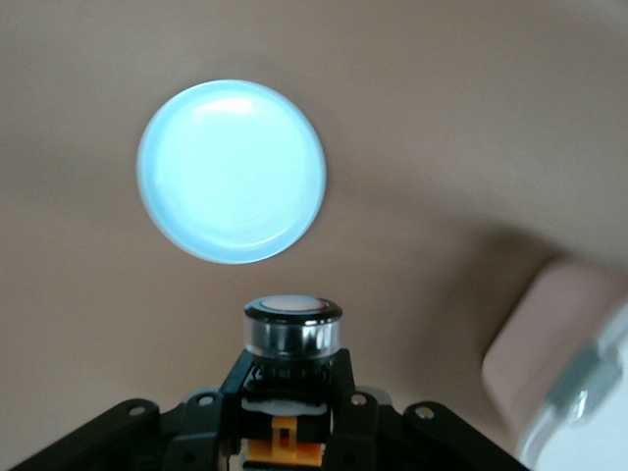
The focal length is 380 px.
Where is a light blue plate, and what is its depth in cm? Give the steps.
Position in the image: (232, 169)
Endpoints: (190, 88), (273, 255)
Apparent span = √((273 - 190)² + (255 - 88)²) = 186 px
True span ≈ 18.7 cm
Depth = focal length · true span / apparent span = 380 · 18.7 / 186 = 38.2 cm
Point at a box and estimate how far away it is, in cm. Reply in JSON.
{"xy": [578, 393], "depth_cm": 31.1}
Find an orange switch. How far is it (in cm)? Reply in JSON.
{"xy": [291, 323], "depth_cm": 12.7}
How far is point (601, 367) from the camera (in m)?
0.303
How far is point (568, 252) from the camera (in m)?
0.446
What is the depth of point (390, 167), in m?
0.408
